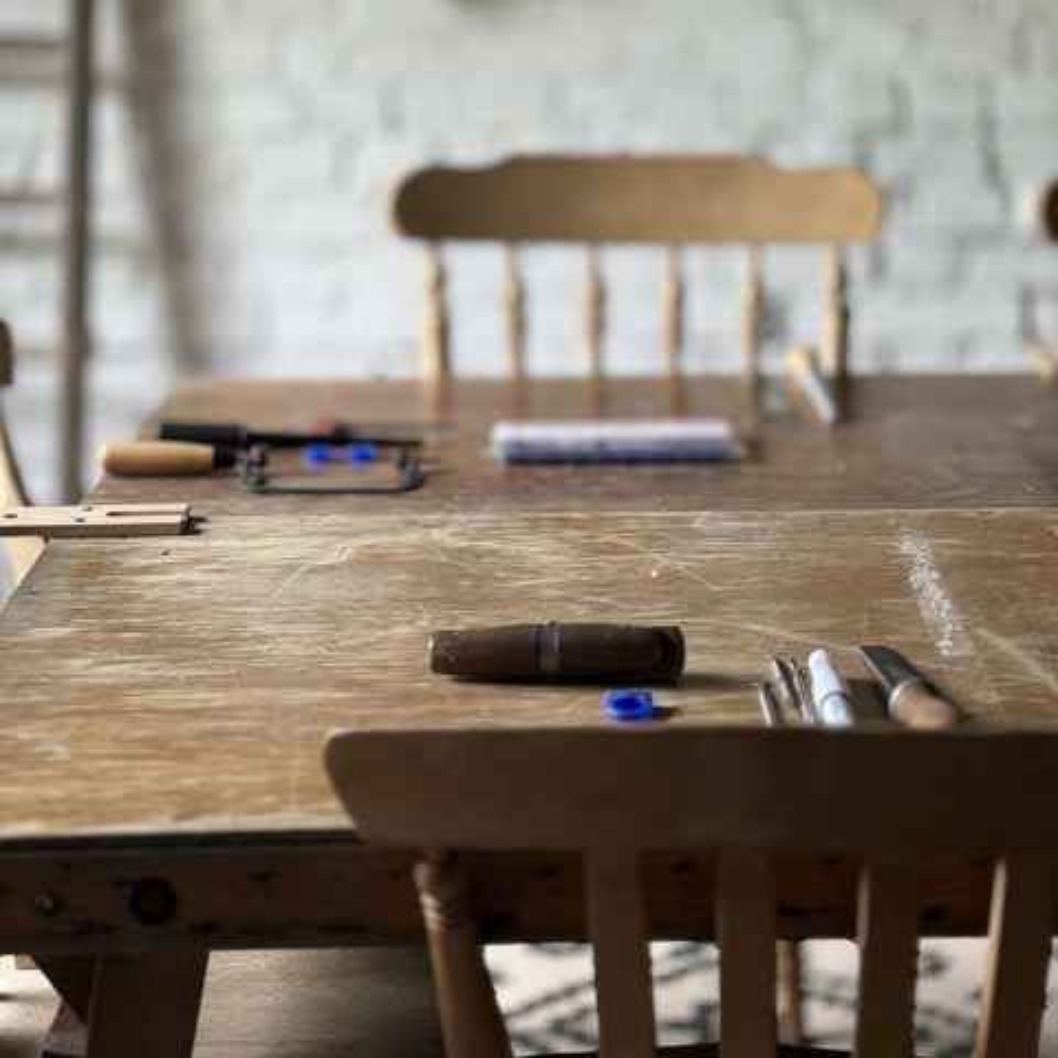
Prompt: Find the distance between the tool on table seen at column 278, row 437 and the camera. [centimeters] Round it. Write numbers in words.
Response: two hundred thirty-two centimetres

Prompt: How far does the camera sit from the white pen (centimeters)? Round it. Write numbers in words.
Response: one hundred seventy-two centimetres

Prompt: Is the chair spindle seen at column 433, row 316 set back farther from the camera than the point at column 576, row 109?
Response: no

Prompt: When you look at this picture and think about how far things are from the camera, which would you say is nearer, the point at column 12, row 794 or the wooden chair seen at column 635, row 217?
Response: the point at column 12, row 794

